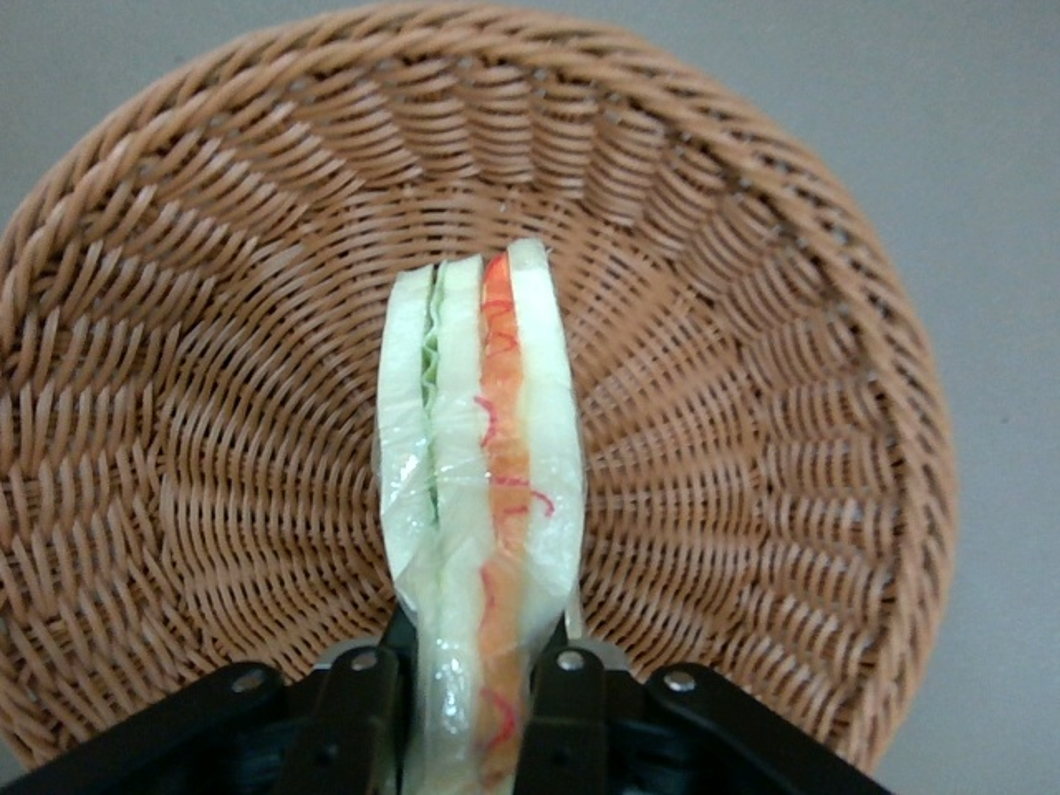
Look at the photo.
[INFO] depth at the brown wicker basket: 21.2 centimetres.
